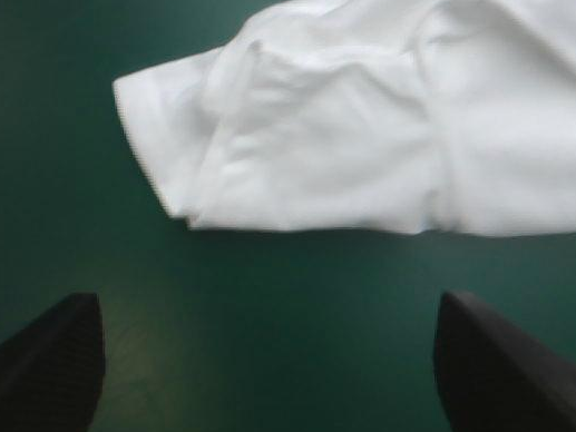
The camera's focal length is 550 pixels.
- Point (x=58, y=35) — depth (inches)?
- 10.5 in
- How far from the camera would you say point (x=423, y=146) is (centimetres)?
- 26.2 cm
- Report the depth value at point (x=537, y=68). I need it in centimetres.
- 25.6 cm
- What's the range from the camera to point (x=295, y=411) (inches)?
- 10.8 in
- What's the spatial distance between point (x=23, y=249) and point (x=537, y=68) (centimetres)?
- 26.3 cm
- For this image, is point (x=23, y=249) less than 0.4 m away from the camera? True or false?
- True
